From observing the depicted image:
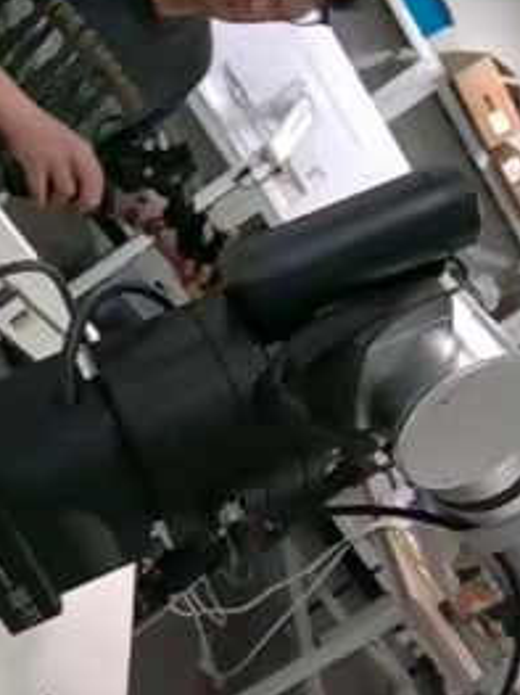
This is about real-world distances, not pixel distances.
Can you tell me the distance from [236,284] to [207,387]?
40mm

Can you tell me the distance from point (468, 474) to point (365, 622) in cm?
250.6

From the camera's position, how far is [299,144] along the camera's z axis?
304.7 cm

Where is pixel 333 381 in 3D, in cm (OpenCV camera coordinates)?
(2.6, 1.3, 37.5)

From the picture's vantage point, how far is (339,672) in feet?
13.694

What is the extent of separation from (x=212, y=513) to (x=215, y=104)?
275.2cm

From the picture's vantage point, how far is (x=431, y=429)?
377 mm

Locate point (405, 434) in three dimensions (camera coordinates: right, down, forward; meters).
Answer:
(0.052, 0.032, 0.374)

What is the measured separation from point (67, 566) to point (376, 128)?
2.804 metres

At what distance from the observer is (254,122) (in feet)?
9.960

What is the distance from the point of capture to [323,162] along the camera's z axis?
10.039 feet

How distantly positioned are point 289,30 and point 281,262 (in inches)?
108.92

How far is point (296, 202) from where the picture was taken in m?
3.075

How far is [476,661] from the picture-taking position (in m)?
2.844

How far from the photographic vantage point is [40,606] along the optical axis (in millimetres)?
380

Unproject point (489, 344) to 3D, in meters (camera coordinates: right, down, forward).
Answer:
(0.083, 0.000, 0.378)

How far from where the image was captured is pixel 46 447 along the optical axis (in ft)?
1.167
